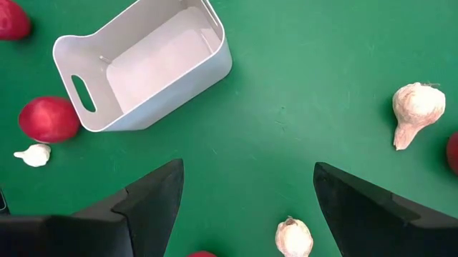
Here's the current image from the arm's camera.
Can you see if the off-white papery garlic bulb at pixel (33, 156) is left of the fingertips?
yes
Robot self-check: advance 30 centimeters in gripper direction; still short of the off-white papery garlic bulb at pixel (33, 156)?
no
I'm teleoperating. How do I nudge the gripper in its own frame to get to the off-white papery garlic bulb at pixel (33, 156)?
left 30.9 centimeters, down 10.5 centimeters, forward 21.7 centimeters
